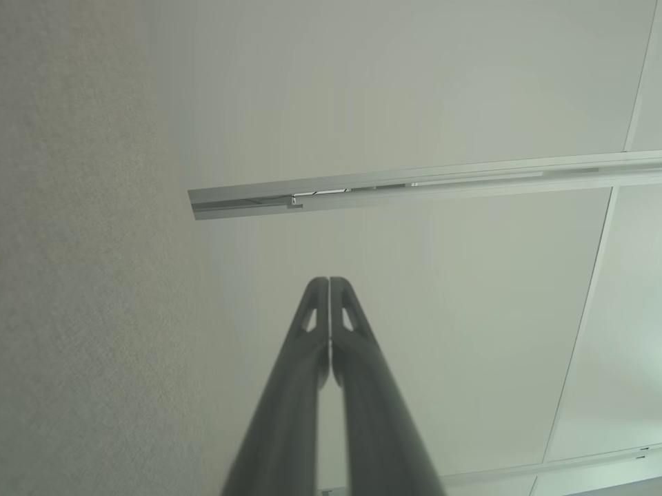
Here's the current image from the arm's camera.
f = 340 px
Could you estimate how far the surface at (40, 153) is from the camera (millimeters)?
Somewhere near 184 millimeters.
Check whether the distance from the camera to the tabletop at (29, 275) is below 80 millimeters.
no
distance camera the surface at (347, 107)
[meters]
Somewhere near 0.702 meters.
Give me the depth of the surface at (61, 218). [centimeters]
It's about 19.5 centimeters away.
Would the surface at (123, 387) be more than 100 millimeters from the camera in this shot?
yes
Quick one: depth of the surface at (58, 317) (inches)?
About 7.3 inches.
